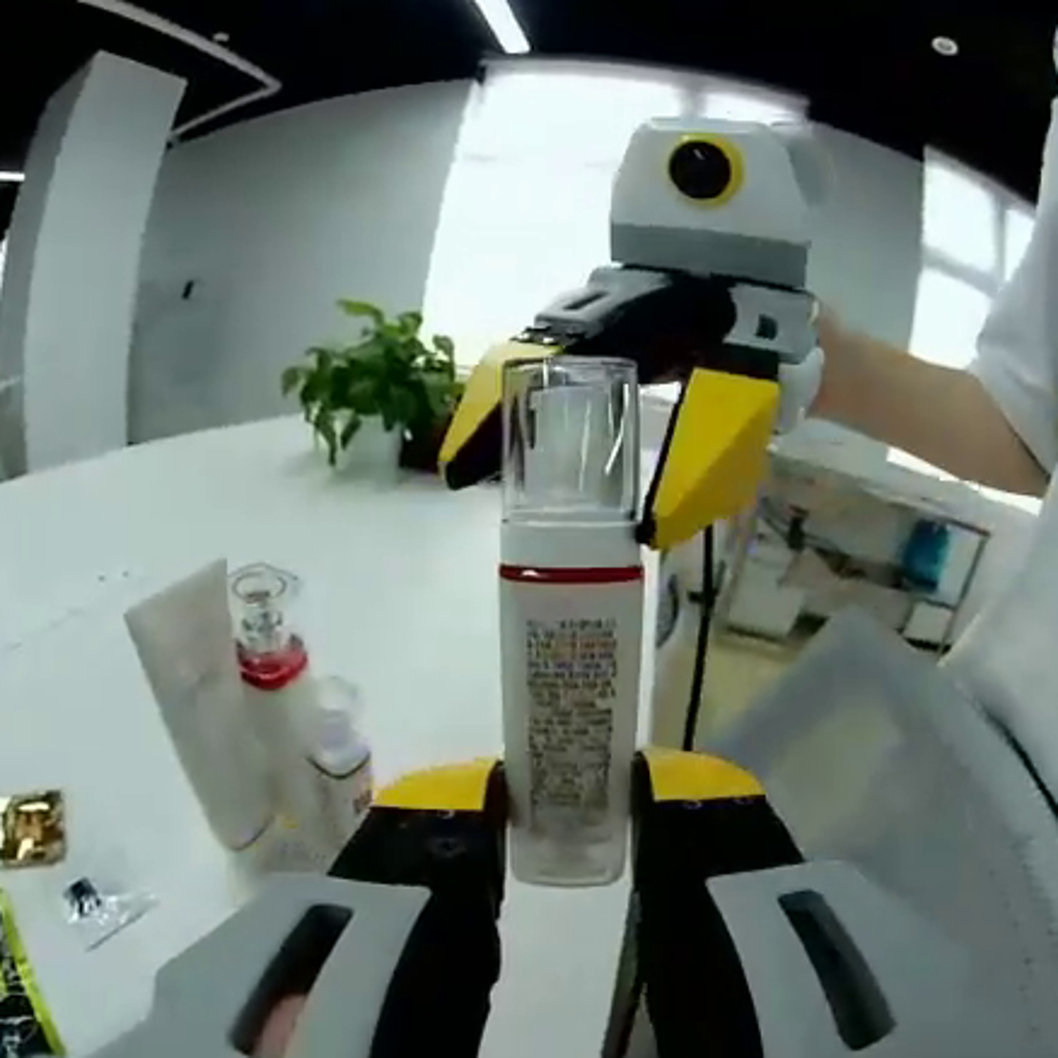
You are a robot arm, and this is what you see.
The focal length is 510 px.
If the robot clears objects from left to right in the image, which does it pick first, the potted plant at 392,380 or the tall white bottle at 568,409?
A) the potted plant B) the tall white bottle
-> A)
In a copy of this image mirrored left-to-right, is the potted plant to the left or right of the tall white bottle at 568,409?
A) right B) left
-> A)
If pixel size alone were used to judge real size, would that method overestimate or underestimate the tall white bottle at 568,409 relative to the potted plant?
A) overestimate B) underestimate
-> A)
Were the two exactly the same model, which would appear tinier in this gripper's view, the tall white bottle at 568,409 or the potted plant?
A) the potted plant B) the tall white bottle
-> A)
